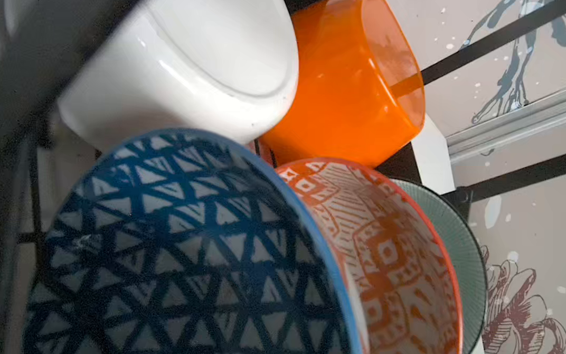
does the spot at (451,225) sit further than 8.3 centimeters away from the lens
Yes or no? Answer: yes
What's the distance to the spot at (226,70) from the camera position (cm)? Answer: 13.8 centimeters
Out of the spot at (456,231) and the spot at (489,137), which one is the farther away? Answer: the spot at (489,137)
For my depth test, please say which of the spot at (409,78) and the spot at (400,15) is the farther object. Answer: the spot at (400,15)
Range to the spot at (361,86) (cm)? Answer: 19.3 centimeters
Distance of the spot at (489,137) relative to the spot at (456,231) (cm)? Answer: 58.4 centimeters
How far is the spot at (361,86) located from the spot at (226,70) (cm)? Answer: 8.5 centimeters
